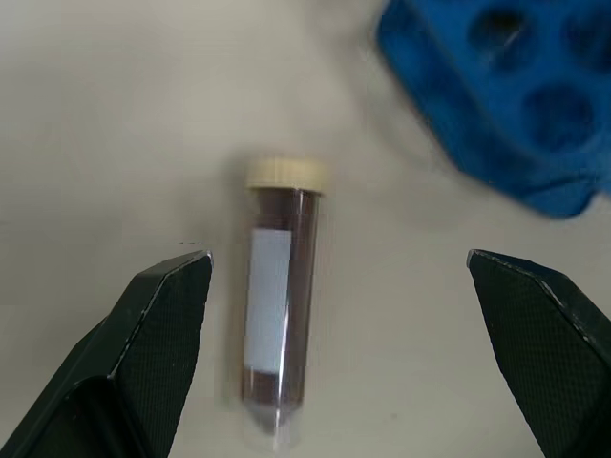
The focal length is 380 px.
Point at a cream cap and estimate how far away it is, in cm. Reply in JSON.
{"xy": [268, 172], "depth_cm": 14.8}
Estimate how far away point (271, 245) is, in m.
0.15
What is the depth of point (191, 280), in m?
0.09
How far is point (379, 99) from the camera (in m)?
0.18
